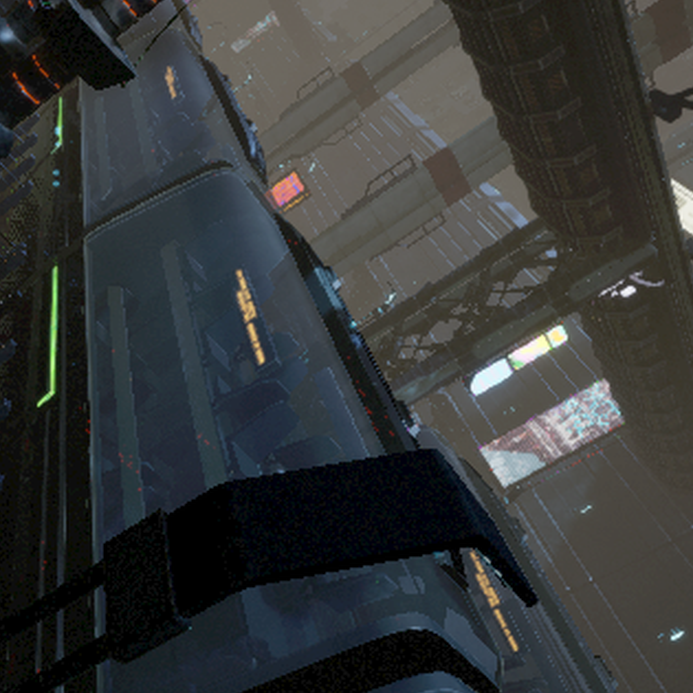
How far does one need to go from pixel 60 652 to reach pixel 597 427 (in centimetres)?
2964

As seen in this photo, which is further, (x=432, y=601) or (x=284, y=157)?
(x=284, y=157)

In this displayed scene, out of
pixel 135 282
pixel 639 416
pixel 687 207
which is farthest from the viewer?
pixel 687 207

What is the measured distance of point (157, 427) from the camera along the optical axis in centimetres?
1049

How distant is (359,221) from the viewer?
2832cm

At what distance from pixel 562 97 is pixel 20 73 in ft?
44.9

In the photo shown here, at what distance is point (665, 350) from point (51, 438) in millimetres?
19682

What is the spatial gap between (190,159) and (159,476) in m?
6.62

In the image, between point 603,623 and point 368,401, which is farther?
point 603,623

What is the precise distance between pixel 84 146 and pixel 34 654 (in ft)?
35.8

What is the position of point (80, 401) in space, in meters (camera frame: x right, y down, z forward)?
(-3.27, 0.67, 8.20)

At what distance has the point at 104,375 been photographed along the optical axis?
957cm

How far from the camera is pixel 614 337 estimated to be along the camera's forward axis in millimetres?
22452

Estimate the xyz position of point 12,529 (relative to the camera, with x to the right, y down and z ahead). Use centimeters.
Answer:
(-375, 204, 735)

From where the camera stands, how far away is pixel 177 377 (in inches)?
472

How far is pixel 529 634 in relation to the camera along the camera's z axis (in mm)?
13348

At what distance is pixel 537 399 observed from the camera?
3468 centimetres

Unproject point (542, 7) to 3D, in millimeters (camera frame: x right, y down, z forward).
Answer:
(3844, -6892, 15327)

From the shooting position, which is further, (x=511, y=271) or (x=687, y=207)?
(x=687, y=207)

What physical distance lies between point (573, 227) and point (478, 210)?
2682 cm

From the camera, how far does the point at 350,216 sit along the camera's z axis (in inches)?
1119

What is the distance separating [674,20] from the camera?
27.4 m

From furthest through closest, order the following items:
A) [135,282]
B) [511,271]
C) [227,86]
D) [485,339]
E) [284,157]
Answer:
1. [284,157]
2. [511,271]
3. [485,339]
4. [227,86]
5. [135,282]
